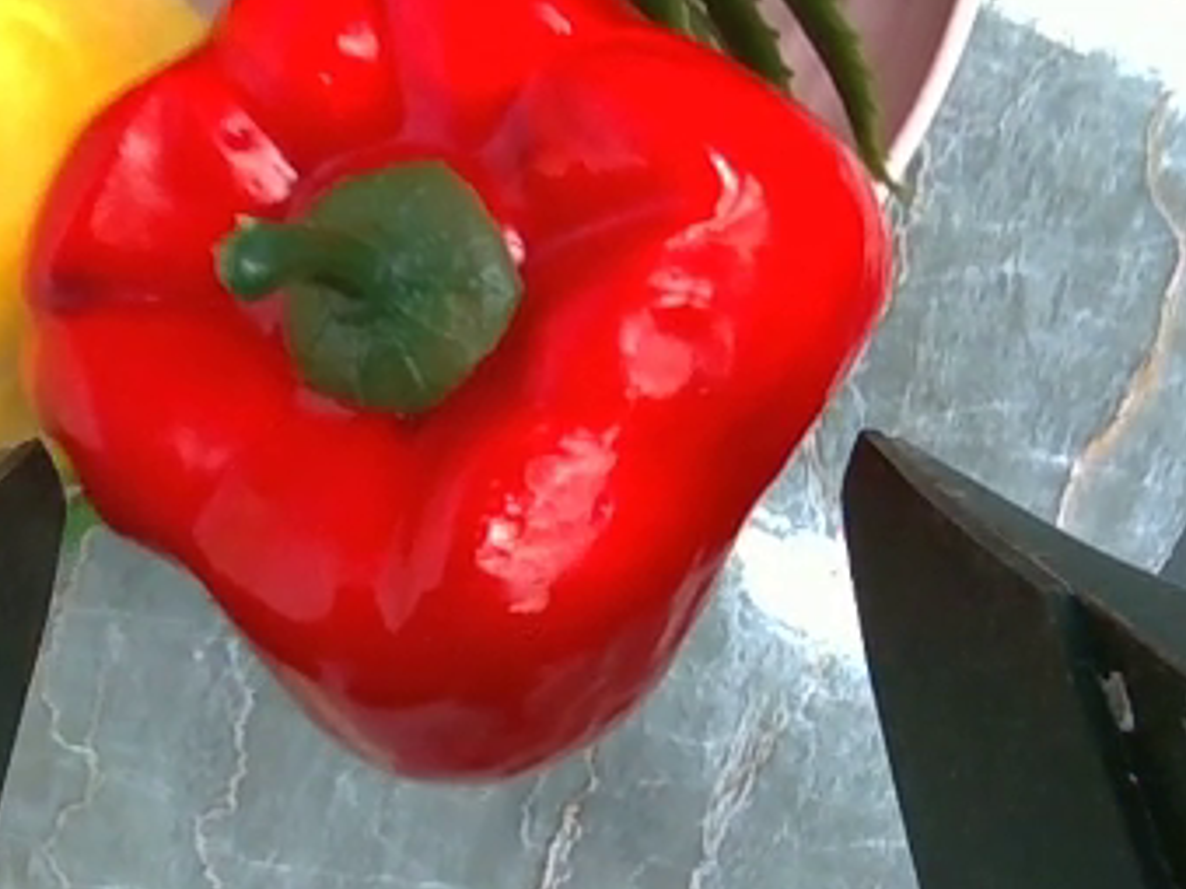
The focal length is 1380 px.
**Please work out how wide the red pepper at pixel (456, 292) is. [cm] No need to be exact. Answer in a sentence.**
The true width of the red pepper at pixel (456, 292) is 7 centimeters.

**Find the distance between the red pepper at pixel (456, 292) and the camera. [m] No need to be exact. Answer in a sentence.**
The depth of the red pepper at pixel (456, 292) is 0.11 meters.

